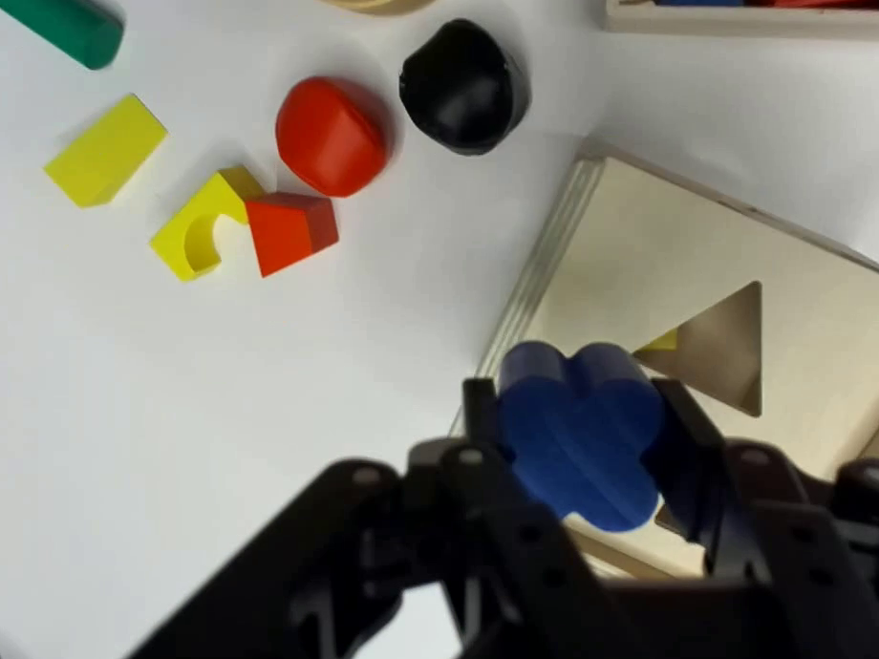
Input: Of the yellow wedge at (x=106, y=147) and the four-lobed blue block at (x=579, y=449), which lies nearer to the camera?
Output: I'd say the four-lobed blue block.
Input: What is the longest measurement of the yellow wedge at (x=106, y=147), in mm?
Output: 66mm or so.
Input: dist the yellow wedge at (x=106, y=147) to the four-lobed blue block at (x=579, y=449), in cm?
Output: Roughly 34.6cm.
